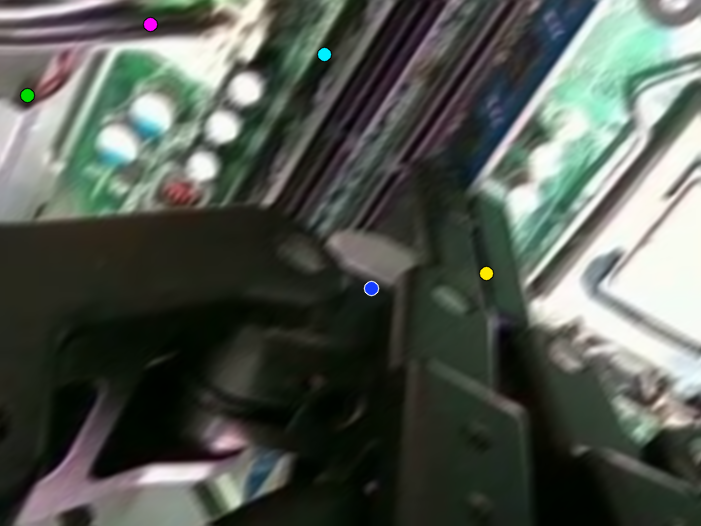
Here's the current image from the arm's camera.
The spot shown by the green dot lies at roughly 20.9 centimetres from the camera.
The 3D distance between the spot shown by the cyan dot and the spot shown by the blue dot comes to 6.7 centimetres.
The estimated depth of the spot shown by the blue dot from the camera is 13.2 centimetres.
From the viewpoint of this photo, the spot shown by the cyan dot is 18.5 centimetres away.
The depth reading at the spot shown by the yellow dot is 14.7 centimetres.
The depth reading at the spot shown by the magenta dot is 15.1 centimetres.
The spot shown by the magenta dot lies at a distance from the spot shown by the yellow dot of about 6.1 centimetres.
